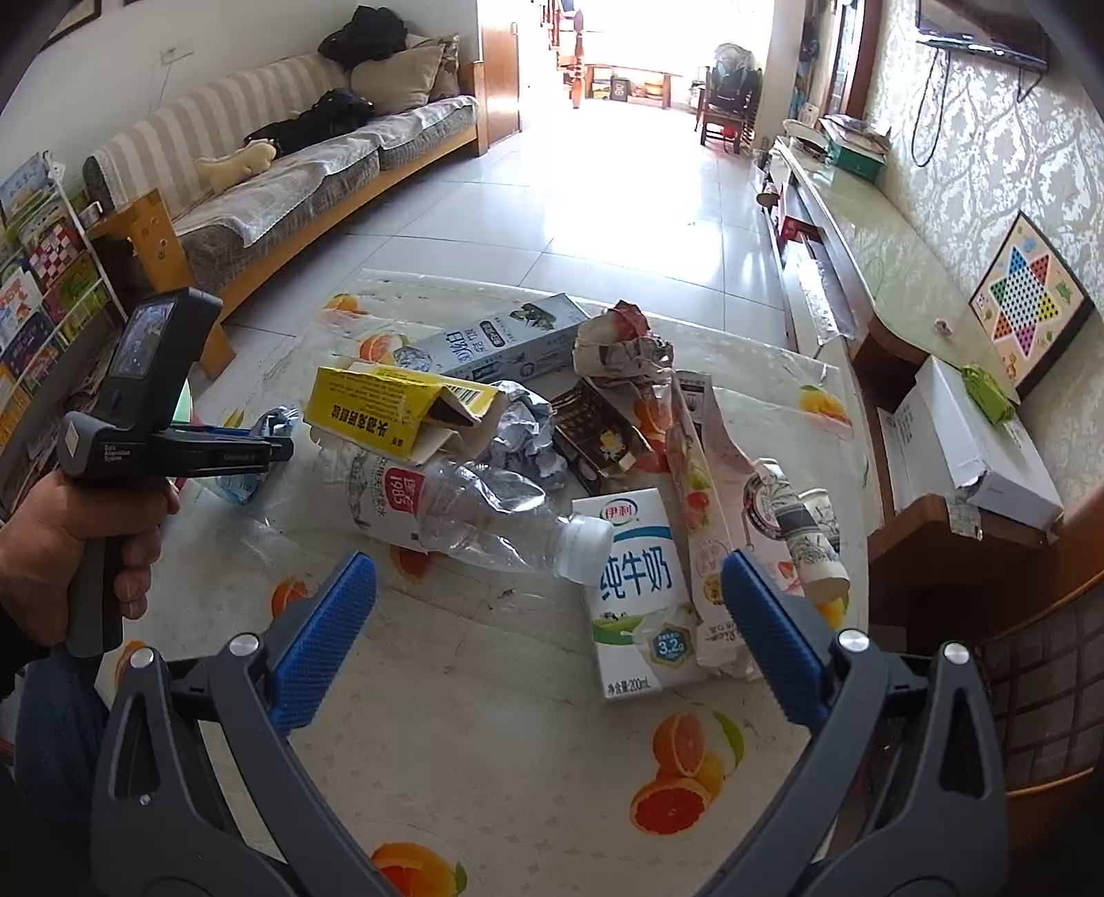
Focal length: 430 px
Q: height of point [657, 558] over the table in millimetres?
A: 37 millimetres
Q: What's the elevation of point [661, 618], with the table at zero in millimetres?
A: 38 millimetres
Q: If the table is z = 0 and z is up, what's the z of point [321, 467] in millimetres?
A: 0 millimetres
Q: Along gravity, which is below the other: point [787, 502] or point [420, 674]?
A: point [420, 674]
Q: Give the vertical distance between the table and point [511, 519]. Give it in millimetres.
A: 64 millimetres
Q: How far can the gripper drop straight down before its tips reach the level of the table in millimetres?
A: 116 millimetres
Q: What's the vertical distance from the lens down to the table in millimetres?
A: 242 millimetres
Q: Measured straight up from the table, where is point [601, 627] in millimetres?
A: 38 millimetres
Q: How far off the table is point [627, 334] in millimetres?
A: 58 millimetres
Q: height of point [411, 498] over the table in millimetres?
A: 65 millimetres
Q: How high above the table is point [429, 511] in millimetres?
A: 64 millimetres
